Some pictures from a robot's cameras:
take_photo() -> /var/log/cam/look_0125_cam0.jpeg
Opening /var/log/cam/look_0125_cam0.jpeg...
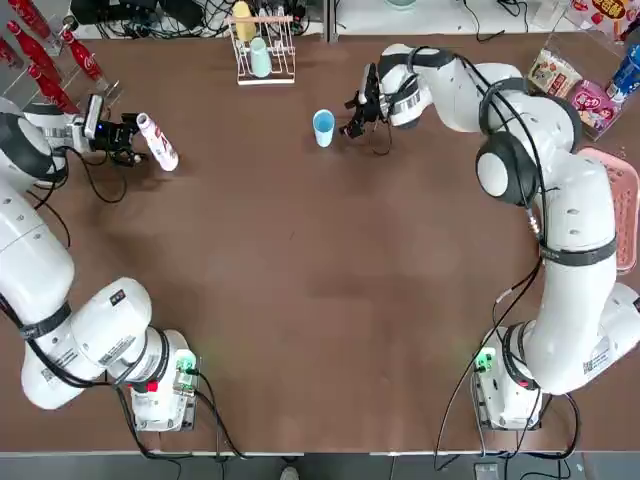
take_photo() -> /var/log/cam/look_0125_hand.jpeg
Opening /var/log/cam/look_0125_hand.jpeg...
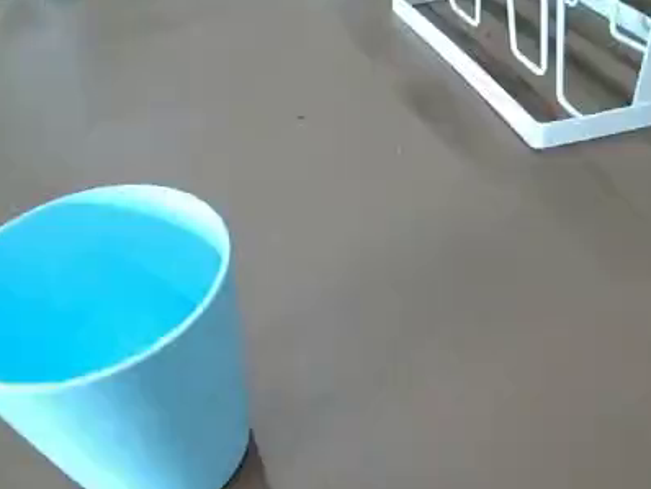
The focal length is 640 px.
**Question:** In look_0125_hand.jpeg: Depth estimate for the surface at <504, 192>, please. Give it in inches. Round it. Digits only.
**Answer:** 12

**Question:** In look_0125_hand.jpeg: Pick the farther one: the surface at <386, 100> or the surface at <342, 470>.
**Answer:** surface at <386, 100>

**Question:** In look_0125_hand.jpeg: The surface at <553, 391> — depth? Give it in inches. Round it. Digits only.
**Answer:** 9

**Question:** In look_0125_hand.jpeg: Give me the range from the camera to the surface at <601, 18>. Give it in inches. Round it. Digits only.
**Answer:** 18

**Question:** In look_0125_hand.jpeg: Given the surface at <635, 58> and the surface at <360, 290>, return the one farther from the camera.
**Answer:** surface at <635, 58>

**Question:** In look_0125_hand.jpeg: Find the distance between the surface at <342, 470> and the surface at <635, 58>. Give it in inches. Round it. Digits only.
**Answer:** 13

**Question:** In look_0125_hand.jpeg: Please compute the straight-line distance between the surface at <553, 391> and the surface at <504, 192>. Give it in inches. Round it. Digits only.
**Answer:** 5

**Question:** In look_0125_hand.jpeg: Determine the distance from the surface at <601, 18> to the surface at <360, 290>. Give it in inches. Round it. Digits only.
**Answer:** 12

